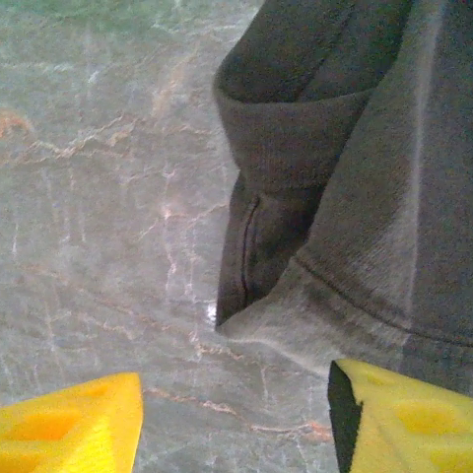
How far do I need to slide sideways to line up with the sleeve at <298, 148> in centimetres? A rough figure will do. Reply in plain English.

For the fingers to line up with the sleeve at <298, 148>, the hand should shift 2 cm to the right.

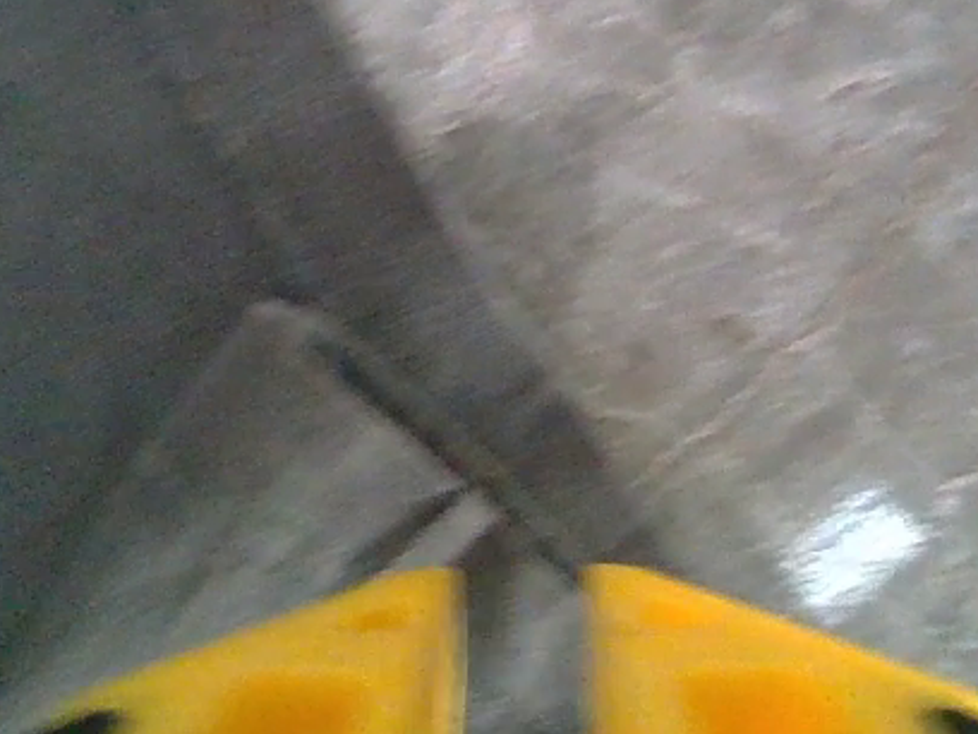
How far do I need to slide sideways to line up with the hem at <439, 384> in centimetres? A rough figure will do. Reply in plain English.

For the fingers to line up with the hem at <439, 384>, the hand should shift 1 cm to the left.

